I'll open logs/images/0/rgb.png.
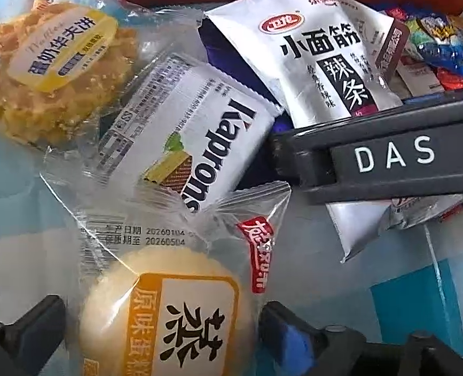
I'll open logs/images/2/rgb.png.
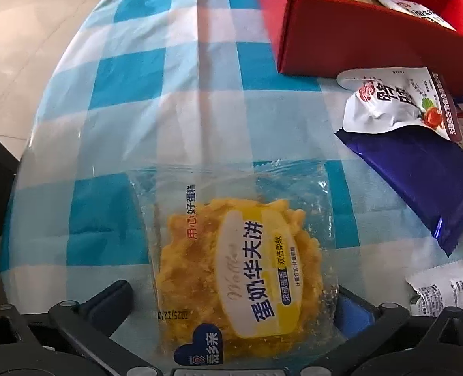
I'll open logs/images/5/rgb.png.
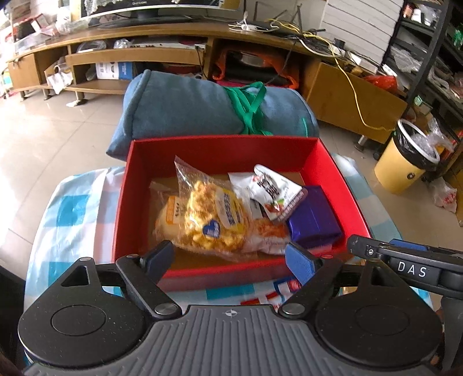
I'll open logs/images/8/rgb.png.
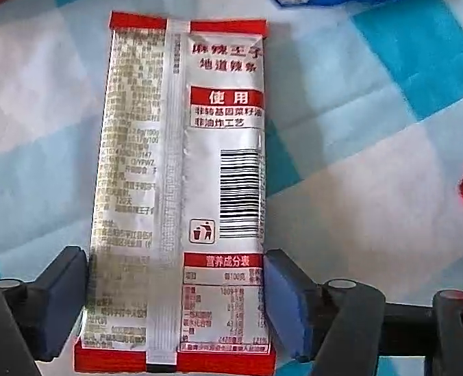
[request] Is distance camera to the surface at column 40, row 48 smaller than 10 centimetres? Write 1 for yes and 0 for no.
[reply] 0
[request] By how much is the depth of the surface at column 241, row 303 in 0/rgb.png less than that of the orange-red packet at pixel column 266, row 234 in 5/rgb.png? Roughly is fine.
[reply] 14 centimetres.
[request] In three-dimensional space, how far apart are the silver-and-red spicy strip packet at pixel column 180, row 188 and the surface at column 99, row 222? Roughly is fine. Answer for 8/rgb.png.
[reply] 3 centimetres.
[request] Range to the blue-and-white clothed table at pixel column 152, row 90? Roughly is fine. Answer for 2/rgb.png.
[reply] 20 centimetres.
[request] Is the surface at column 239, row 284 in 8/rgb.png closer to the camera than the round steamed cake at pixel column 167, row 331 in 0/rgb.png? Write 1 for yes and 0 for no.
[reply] 0
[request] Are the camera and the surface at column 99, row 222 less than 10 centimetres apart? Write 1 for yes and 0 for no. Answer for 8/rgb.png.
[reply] 0
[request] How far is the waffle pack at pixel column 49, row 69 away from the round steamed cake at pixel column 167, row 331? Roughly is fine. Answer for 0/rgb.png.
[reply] 12 centimetres.
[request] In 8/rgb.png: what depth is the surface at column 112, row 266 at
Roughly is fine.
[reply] 15 centimetres.
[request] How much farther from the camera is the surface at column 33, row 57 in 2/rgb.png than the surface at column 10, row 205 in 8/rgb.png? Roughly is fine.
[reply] 44 centimetres.
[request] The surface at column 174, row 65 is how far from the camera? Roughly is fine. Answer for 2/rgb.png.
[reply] 21 centimetres.
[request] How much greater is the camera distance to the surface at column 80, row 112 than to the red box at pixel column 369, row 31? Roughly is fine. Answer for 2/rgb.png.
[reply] 3 centimetres.
